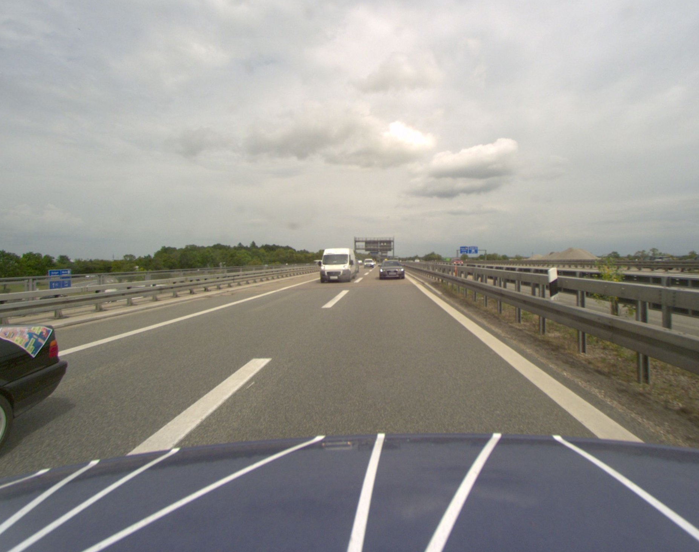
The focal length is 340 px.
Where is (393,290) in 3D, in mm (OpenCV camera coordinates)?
(2140, 659, 16008)

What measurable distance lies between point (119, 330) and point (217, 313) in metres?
2.80

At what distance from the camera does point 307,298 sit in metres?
15.6

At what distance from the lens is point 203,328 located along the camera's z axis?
929 centimetres

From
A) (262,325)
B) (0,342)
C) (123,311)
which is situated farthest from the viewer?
(123,311)

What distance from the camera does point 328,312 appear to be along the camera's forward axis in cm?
1102

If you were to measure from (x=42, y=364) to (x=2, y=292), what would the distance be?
898cm

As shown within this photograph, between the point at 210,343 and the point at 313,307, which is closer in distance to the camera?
the point at 210,343

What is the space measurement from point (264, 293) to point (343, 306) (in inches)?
279

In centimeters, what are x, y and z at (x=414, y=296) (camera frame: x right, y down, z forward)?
(260, 80, 1317)

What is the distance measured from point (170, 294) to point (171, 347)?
8368mm

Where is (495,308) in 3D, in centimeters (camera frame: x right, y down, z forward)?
(413, 92, 932)

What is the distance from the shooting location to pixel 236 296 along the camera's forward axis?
1715 centimetres

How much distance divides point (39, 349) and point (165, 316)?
28.1 feet

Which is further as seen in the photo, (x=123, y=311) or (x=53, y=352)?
(x=123, y=311)

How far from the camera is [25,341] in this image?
142 inches

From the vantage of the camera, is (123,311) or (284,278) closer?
(123,311)

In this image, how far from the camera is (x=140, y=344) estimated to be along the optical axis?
776 cm

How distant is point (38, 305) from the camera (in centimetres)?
953

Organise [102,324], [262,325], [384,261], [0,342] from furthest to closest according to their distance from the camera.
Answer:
[384,261]
[102,324]
[262,325]
[0,342]

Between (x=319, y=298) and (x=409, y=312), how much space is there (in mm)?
6359

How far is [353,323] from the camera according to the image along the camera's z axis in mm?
8960

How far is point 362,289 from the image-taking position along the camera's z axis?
1839 cm
